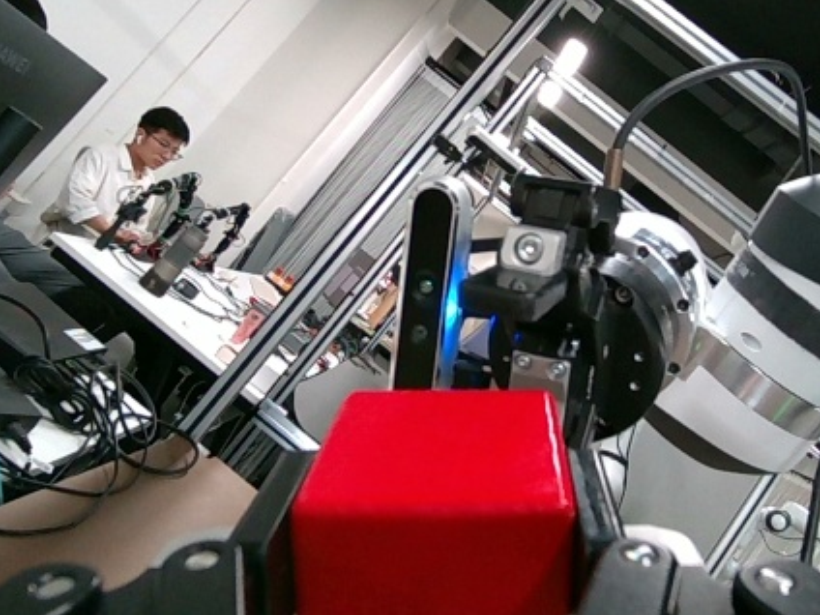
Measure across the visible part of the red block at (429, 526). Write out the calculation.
Actual span ≈ 4.7 cm
Opposite edges: (292, 526), (573, 526)
Span in pixels = 573 − 292 = 281 px
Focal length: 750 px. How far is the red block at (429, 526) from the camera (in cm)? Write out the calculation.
Distance from the camera = focal length × actual span ÷ span in pixels = 750 × 4.7 ÷ 281 = 12.5 cm
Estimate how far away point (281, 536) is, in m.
0.129
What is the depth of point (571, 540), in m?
0.129
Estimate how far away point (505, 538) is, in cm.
12.5
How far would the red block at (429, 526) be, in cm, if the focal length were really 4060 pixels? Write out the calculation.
Distance from the camera = focal length × actual span ÷ span in pixels = 4060 × 4.7 ÷ 281 = 67.9 cm
